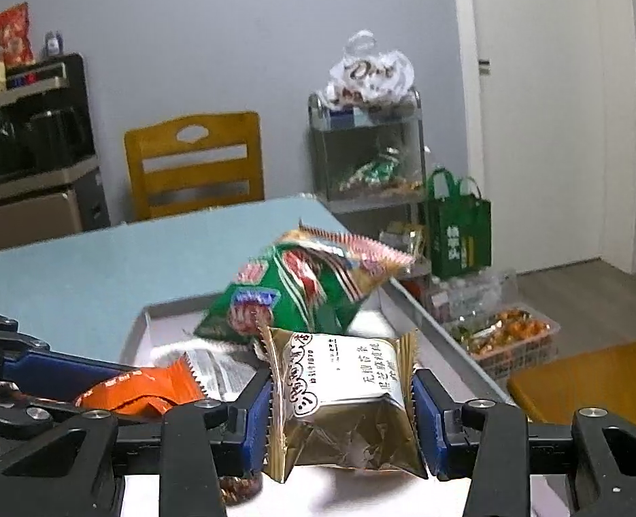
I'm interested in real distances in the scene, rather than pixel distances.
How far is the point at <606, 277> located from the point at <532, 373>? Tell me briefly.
Approximately 1.6 metres.
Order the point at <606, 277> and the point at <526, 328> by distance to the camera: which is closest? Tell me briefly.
The point at <526, 328> is closer.
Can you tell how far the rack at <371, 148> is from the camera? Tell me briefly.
It's about 1.7 metres away.
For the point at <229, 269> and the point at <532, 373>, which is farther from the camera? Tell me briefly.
That's the point at <532, 373>.
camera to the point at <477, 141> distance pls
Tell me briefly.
The camera is 1.8 metres from the point at <477, 141>.
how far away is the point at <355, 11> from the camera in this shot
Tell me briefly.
I'd say 1.6 metres.
